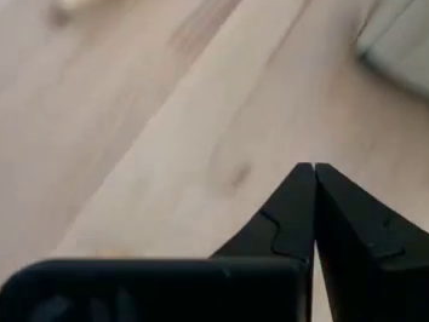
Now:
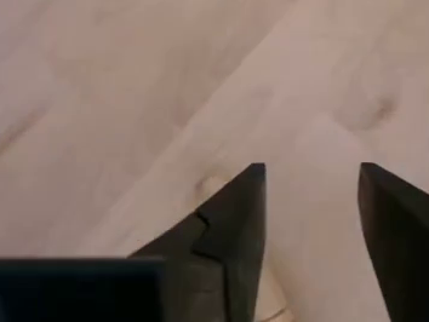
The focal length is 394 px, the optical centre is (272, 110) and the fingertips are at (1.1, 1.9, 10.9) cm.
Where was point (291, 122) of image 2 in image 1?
[169, 199]
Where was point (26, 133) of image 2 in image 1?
out of view
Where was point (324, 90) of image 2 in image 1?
[193, 168]
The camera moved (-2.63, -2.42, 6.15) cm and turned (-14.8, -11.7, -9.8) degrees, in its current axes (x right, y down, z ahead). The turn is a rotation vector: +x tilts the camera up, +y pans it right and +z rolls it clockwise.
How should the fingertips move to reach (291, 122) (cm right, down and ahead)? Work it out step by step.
Same point in image 1: (169, 199)
Lens distortion: small
Without the rotation = (169, 199) rotated by (14.8, 11.7, 9.8) degrees = (249, 84)
Parallax in x = 249 − 291 = -42 px
Pixels from centre = 249 − 272 = -23 px
Depth = (focal length × move right − pixels from centre × move ahead) / parallax = (394 × (-2.63) − (-23) × 6.15) / (-42) = (-1036.22 − (-141.45)) / (-42) = -894.77 / (-42) = 21.3 cm
Right of the camera = (x − centre x) × depth / focal length = (291 − 272) × 21.3 / 394 = 1.0 cm
Down from the camera = (y − centre y) × depth / focal length = (122 − 110) × 21.3 / 394 = 0.6 cm
Offset = (right, down, depth) − fingertips = (1.0, 0.6, 21.3) − (1.1, 1.9, 10.9) = (-0.1, -1.3, 10.4) cm
Would the fingertips close on that exact spot? no
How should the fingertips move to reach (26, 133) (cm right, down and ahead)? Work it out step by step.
Same point in image 1: out of view, so can't triangulate
Depth ≈ 20.5 cm
Right of the camera ≈ -13.0 cm
Down from the camera ≈ 1.2 cm
Offset = (right, down, depth) − fingertips = (-13.0, 1.2, 20.5) − (1.1, 1.9, 10.9) = (-14.1, -0.7, 9.6) cm
Would the fingertips close on that exact spot? no
